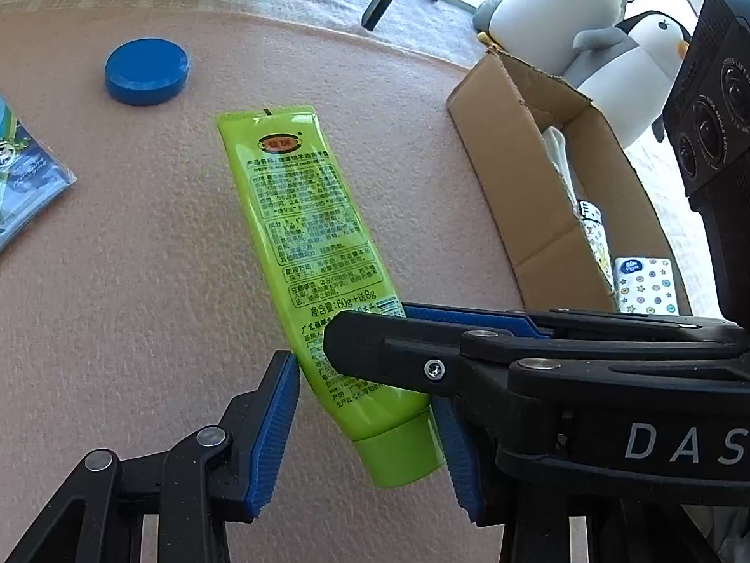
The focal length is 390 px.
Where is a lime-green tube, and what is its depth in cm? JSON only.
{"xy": [298, 219], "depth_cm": 13.4}
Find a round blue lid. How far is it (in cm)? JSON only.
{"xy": [146, 70], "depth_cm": 17.0}
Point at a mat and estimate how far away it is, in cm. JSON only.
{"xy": [44, 365], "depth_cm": 10.8}
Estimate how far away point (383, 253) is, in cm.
20.3
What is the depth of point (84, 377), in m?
0.12
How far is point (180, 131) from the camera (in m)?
0.18
